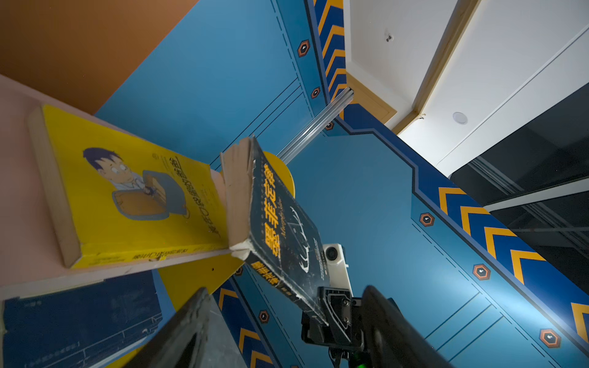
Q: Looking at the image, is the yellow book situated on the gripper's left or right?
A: The side of the gripper that the yellow book is on is the left.
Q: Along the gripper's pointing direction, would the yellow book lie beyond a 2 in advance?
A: Yes
